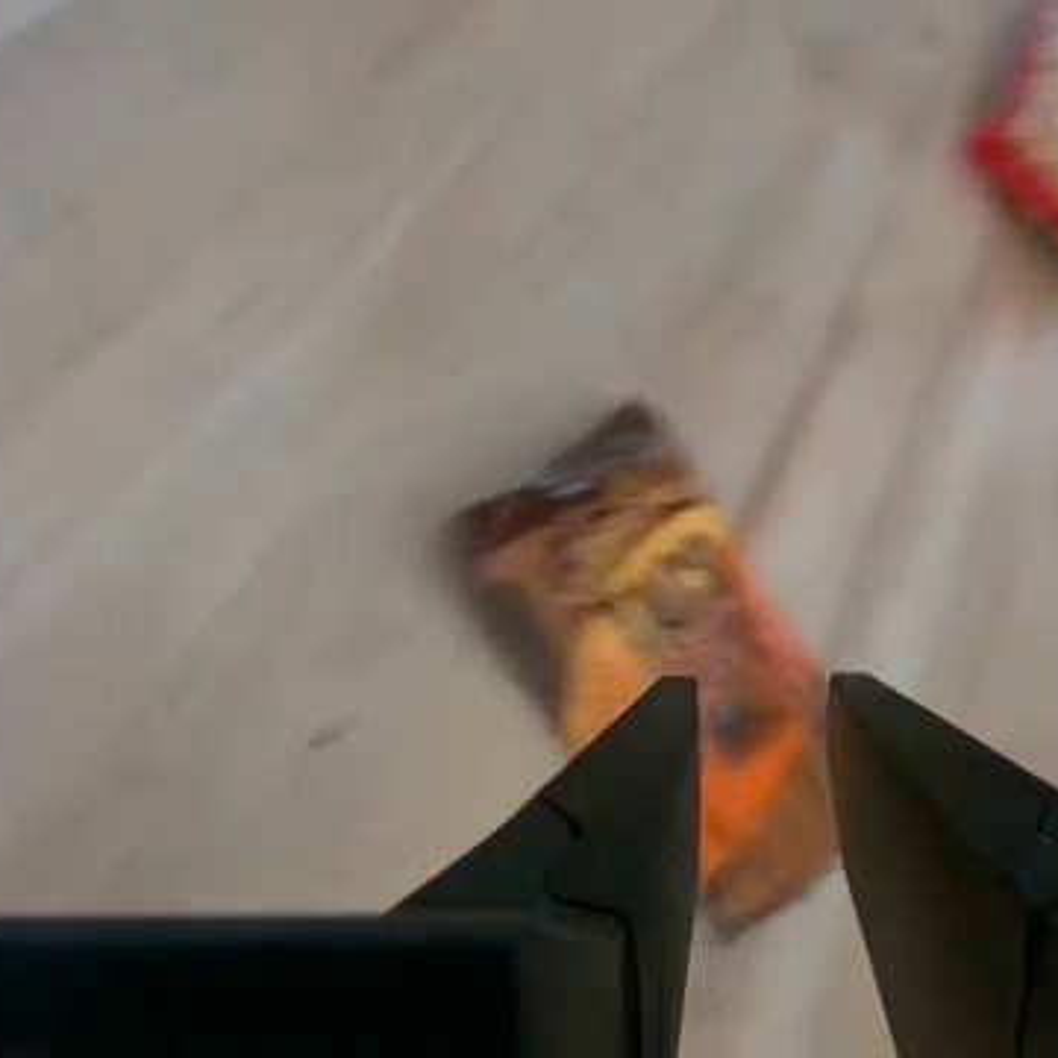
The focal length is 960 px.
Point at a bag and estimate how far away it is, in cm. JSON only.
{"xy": [648, 601], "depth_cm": 22.6}
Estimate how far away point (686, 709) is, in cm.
9.5
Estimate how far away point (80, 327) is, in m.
0.170
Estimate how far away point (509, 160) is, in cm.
24.0
